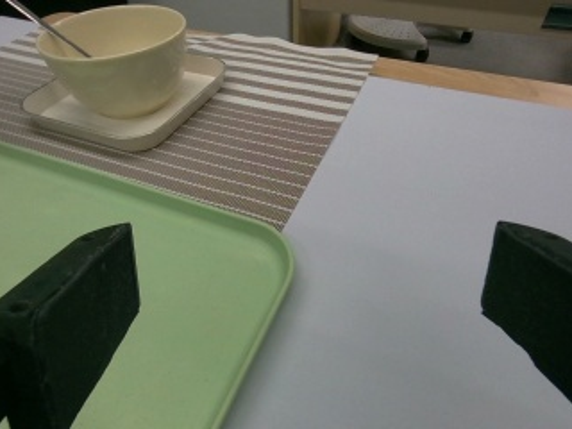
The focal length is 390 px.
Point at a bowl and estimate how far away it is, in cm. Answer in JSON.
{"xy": [124, 81], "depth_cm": 30.0}
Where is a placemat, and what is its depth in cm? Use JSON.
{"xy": [240, 156], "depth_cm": 30.5}
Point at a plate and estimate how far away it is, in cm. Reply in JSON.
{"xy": [134, 134], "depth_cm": 32.5}
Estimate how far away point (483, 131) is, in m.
0.317
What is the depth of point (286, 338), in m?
0.198
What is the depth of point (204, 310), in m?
0.208
